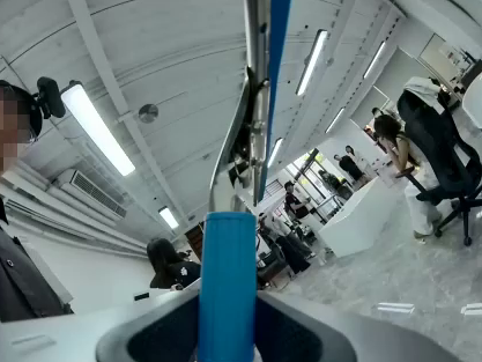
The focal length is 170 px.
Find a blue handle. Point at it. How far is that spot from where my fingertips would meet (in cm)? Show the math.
Where the fingertips would meet: pixel (219, 289), depth ≈ 10.7 cm
Blue handle: pixel (227, 290), depth ≈ 8.4 cm
Ahead = object depth - fingertip depth = 8.4 - 10.7 = -2.3 cm
Right of the fingertips ≈ 0.5 cm
Down from the fingertips ≈ -1.0 cm
Straight-line distance = √(ahead² + right² + down²) = √((-2.3)² + 0.5² + (-1.0)²) = 2.6 cm
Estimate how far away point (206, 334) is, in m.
0.081
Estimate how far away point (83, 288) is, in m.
1.782
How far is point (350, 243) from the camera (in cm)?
224.8
